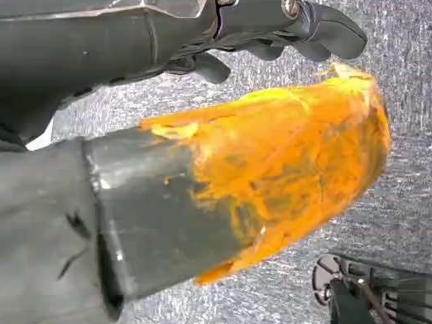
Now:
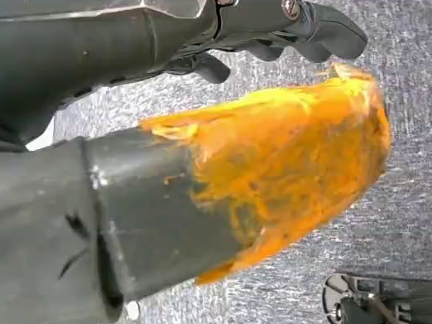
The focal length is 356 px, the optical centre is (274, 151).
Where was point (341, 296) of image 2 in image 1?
[331, 276]
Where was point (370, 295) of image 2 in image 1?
[360, 280]
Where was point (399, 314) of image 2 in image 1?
[385, 301]
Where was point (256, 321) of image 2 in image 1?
[245, 287]
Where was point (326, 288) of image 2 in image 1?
[317, 267]
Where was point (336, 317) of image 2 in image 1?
[324, 297]
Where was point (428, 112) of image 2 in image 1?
out of view
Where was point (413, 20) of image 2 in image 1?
out of view
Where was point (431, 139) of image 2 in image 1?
out of view
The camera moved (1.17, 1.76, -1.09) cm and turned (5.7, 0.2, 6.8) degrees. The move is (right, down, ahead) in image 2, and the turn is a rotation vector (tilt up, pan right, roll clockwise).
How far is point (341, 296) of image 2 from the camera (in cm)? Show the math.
Same point in image 1: (331, 276)
Lens distortion: small
With the camera's turn undone = (331, 276) rotated by (-5.7, -0.2, -6.8) degrees = (349, 309)
Shift in y = 309 - 296 = 13 px
Pixels from centre = 309 - 151 = 158 px
Depth = (focal length * move down - pixels from centre * move ahead) / shift = (356 * 1.76 - 158 * (-1.09)) / 13 = (626.56 - (-172.22)) / 13 = 798.78 / 13 = 61.4 cm
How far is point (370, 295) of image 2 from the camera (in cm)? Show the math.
Same point in image 1: (360, 280)
Lens distortion: small
With the camera's turn undone = (360, 280) rotated by (-5.7, -0.2, -6.8) degrees = (380, 310)
Shift in y = 310 - 295 = 15 px
Pixels from centre = 310 - 151 = 159 px
Depth = (focal length * move down - pixels from centre * move ahead) / shift = (356 * 1.76 - 159 * (-1.09)) / 15 = (626.56 - (-173.31)) / 15 = 799.87 / 15 = 53.3 cm
